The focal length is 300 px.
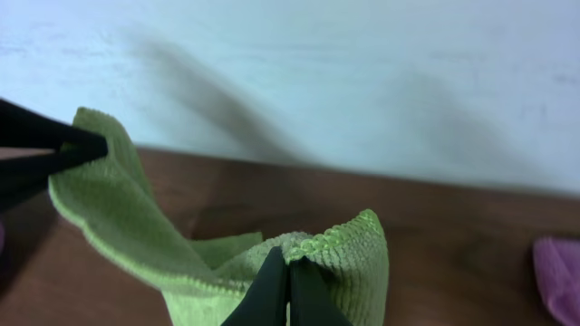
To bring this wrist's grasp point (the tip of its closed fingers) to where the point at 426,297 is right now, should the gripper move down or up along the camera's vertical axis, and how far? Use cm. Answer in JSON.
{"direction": "down", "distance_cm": 10.1}

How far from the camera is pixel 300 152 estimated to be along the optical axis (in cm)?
41.7

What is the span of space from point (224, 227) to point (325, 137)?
0.570 feet

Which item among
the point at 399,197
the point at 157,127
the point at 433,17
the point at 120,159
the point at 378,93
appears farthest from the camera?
the point at 157,127

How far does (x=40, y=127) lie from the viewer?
17.5cm

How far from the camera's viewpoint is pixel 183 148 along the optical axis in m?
0.473

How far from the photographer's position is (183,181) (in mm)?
419

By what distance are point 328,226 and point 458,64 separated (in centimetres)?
21.6

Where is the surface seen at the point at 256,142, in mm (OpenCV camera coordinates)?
(-45, -27, 423)

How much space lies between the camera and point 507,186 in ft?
1.224

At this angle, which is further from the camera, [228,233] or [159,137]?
[159,137]

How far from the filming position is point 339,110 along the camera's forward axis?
0.351 m

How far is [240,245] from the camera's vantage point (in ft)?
1.101

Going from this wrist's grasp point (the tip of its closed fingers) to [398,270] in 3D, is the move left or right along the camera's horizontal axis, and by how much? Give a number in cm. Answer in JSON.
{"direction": "right", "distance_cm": 11.8}

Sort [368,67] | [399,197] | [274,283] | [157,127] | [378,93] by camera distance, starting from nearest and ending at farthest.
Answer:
[274,283]
[368,67]
[378,93]
[399,197]
[157,127]

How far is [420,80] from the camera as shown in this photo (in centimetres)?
29.6

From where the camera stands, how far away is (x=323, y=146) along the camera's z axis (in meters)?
0.399

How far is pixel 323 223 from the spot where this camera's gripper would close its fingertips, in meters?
0.265

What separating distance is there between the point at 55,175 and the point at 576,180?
506mm

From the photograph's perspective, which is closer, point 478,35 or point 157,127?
point 478,35

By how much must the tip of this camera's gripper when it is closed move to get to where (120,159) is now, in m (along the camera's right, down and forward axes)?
(-0.121, -0.036, 0.119)

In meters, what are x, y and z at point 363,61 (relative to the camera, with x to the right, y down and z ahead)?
(0.078, -0.102, 0.297)

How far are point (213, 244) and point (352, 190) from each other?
0.182m

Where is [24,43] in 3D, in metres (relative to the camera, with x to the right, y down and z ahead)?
(-0.361, -0.162, 0.401)

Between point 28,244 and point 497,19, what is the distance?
58.6 cm

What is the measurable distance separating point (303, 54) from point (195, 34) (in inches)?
4.87

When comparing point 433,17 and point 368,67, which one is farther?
point 368,67
